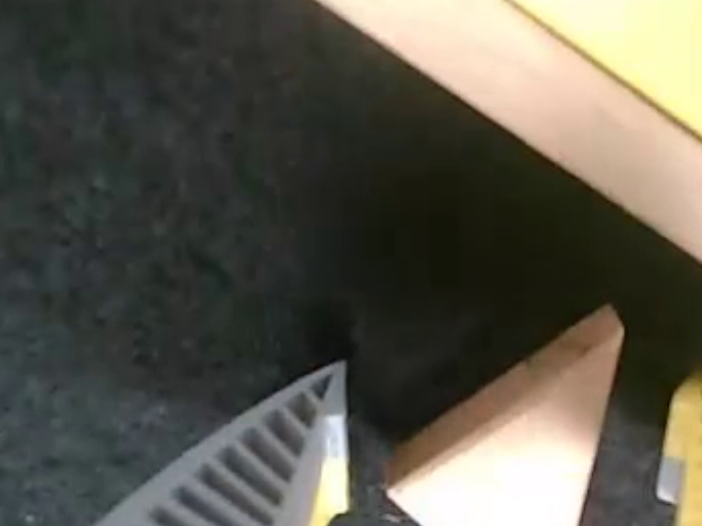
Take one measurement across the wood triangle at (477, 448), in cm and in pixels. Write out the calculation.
Physical span ≈ 2.3 cm
Endpoints: (417, 434), (590, 476)
Span in the image = √((590 - 417)² + (476 - 434)²) = 178 px
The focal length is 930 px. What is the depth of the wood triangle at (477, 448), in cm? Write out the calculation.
Depth = focal length · physical span / span in the image = 930 · 2.3 / 178 = 12.0 cm
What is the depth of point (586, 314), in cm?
11.3
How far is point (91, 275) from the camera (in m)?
0.11
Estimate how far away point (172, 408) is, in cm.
11.5
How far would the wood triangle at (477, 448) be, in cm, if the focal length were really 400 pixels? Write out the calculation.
Depth = focal length · physical span / span in the image = 400 · 2.3 / 178 = 5.2 cm
